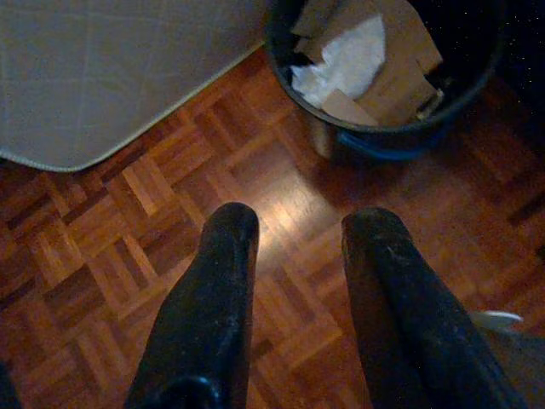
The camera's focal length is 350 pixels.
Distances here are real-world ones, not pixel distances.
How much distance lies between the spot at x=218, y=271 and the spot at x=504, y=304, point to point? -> ~73.7cm
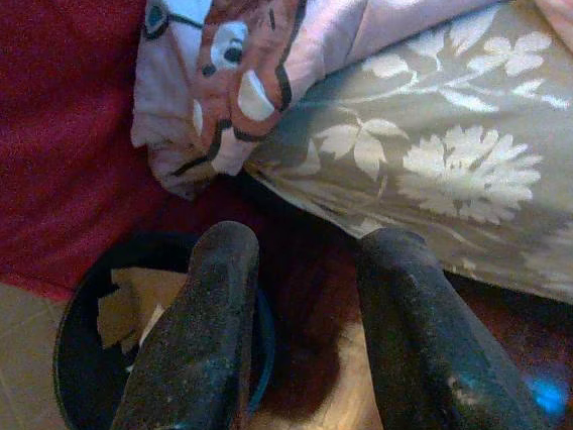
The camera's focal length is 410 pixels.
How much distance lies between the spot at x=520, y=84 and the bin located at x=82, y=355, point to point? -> ~64.0cm
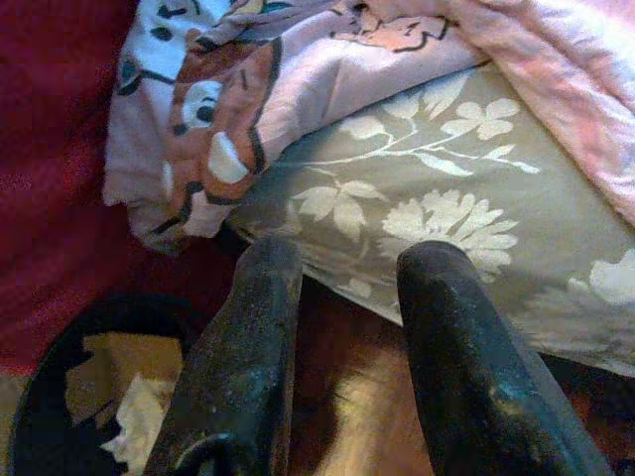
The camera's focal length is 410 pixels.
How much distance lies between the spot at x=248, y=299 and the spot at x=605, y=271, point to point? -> ~29.8cm
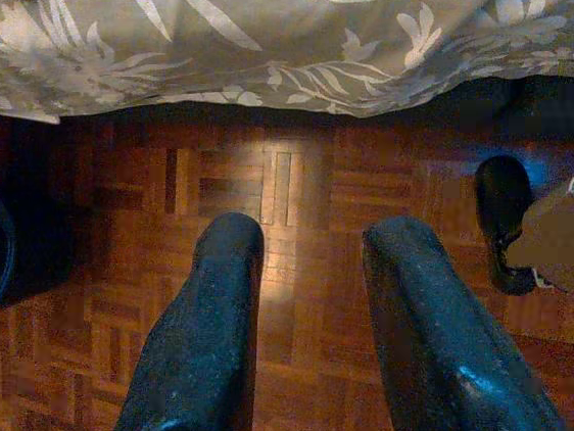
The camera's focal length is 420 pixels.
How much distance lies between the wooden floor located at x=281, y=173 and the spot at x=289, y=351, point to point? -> ~32.1cm
